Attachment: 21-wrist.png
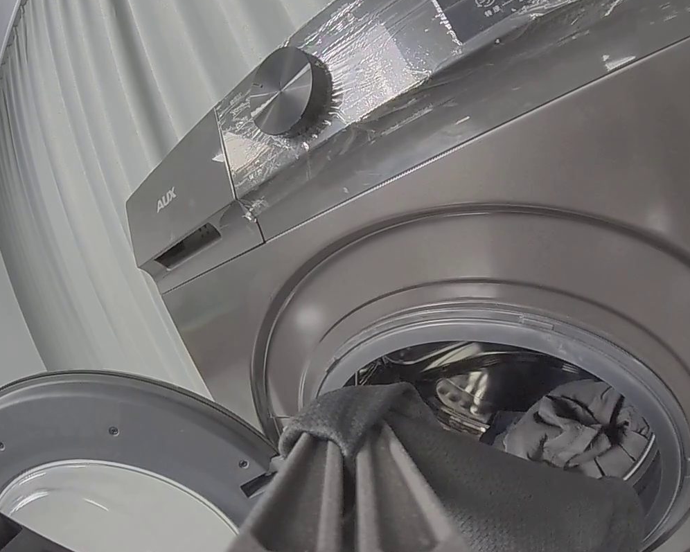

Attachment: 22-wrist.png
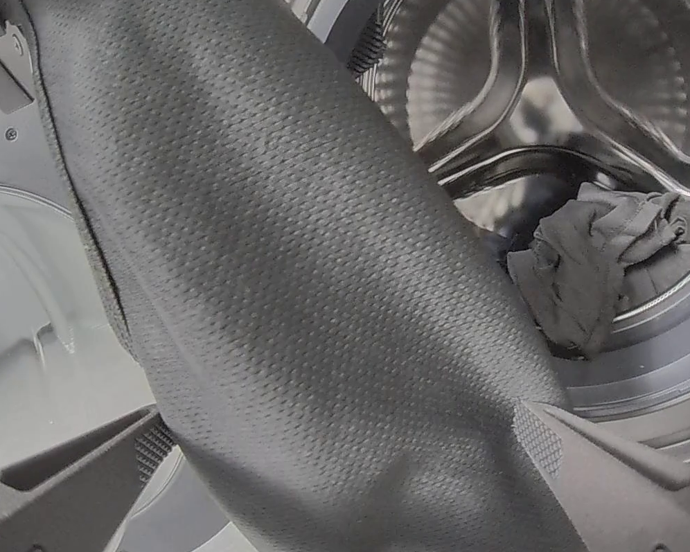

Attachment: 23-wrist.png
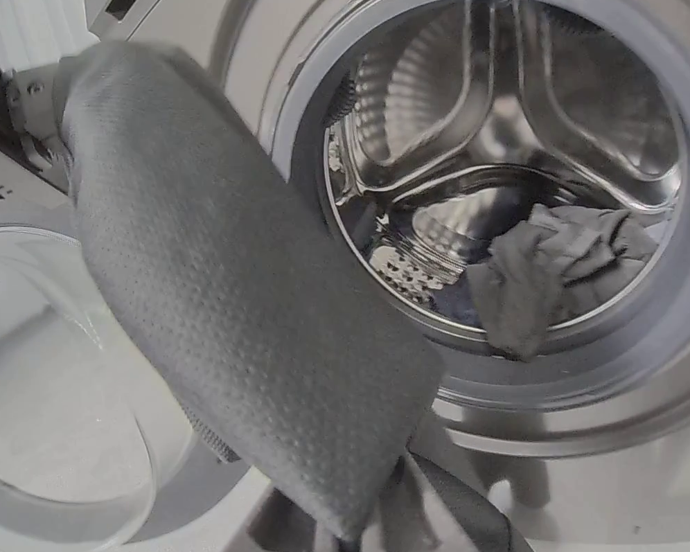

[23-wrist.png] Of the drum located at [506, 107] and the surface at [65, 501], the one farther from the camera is the drum located at [506, 107].
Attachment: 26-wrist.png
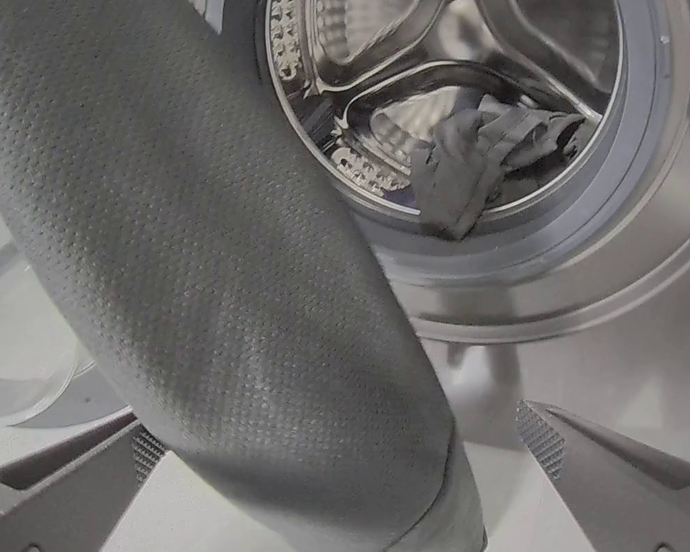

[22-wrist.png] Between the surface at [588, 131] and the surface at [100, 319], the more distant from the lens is the surface at [588, 131].
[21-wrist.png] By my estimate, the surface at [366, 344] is 275 mm from the camera.
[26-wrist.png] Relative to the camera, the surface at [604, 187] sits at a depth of 187 mm.
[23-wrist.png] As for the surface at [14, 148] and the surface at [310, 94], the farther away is the surface at [310, 94].
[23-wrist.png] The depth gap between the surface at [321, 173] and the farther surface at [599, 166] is 77 mm.
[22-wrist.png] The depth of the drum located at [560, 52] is 325 mm.
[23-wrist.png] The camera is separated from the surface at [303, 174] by 285 mm.
